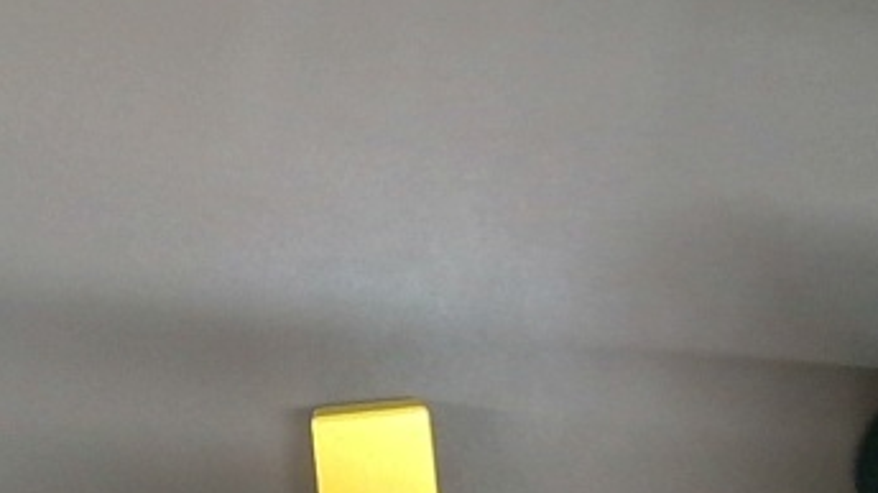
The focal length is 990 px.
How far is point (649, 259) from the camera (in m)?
0.464
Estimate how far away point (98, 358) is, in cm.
45.5
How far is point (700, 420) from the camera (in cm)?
46.5
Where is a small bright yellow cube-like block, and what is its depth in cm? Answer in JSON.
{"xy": [373, 448], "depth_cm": 41.4}
